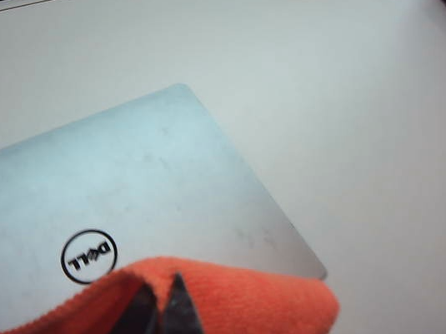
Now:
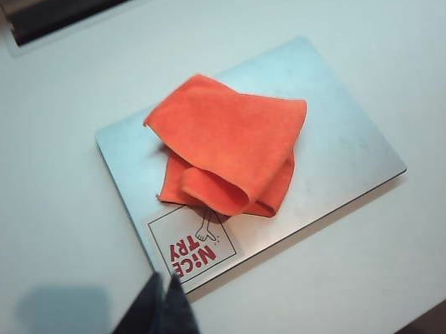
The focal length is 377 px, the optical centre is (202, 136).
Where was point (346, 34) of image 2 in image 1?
[237, 87]
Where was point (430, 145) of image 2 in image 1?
[348, 233]
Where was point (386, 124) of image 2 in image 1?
[293, 205]
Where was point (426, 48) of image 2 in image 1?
[328, 109]
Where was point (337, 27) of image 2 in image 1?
[226, 77]
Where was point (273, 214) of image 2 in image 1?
out of view
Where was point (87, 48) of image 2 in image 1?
out of view
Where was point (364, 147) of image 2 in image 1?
[270, 242]
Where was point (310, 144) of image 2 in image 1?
[195, 240]
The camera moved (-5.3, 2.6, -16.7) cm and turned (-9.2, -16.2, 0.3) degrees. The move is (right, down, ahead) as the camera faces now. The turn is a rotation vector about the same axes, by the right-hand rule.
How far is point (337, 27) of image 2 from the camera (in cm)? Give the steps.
Same point in image 1: (226, 77)
Lens distortion: small
With the camera's turn undone = (226, 77) rotated by (9.2, 16.2, -0.3) degrees = (341, 6)
Parallax in y = 6 − 27 = -21 px
Pixels from centre = 6 − 136 = -130 px
Depth = (focal length × move down − pixels from centre × move ahead) / parallax = (377 × 2.6 − (-130) × (-16.7)) / (-21) = (980.2 − 2171) / (-21) = -1190.8 / (-21) = 56.7 cm
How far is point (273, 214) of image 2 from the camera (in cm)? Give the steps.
Same point in image 1: out of view, so can't triangulate
Depth ≈ 44.3 cm
